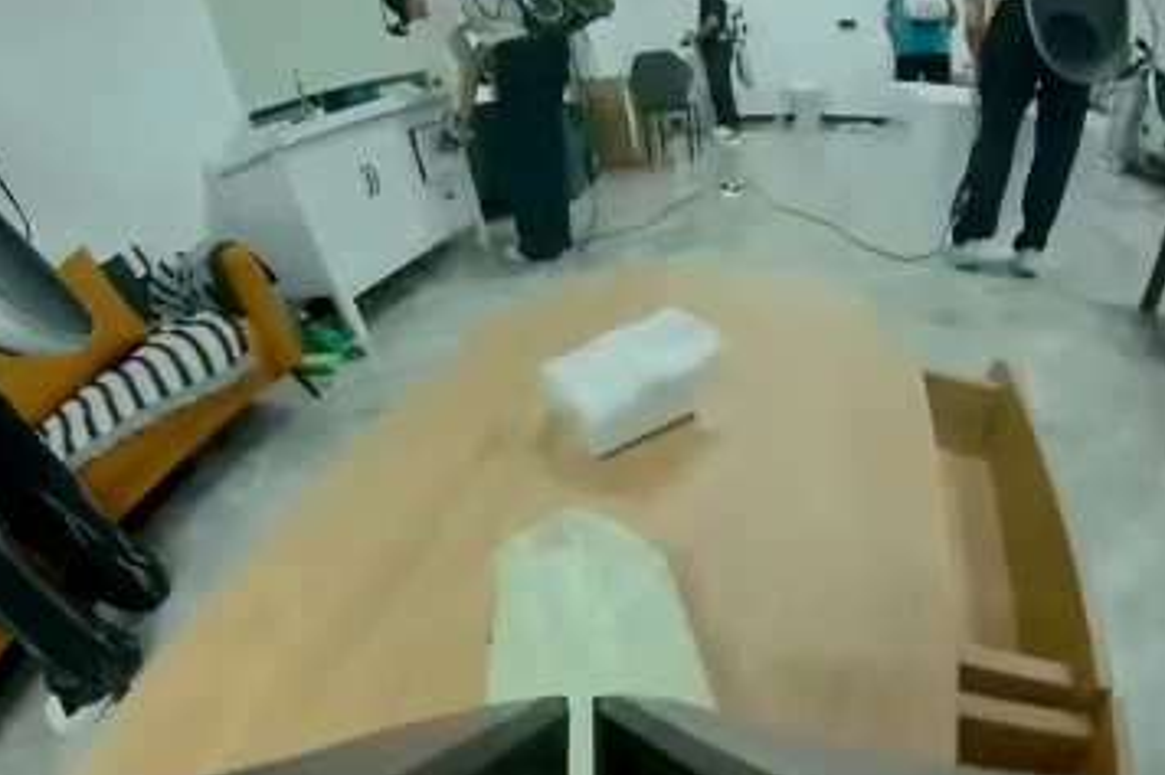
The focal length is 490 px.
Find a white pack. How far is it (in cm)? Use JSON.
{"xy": [629, 380], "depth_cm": 35.2}
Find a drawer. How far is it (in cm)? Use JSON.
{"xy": [1019, 551], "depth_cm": 33.9}
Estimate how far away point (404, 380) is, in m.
1.452
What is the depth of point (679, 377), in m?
0.356
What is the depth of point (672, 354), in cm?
36.0
